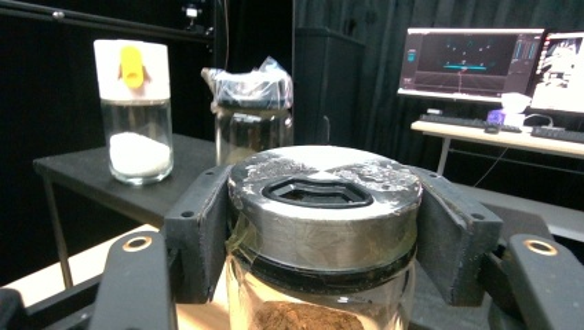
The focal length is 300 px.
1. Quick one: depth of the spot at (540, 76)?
4.5 ft.
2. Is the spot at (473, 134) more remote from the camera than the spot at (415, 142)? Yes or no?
No.
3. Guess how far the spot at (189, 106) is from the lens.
4.8 ft.
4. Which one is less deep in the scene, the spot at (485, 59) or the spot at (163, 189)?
The spot at (163, 189).
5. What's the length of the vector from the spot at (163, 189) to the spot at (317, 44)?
4.5 ft.
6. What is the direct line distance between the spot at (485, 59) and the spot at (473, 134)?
1.5 ft.
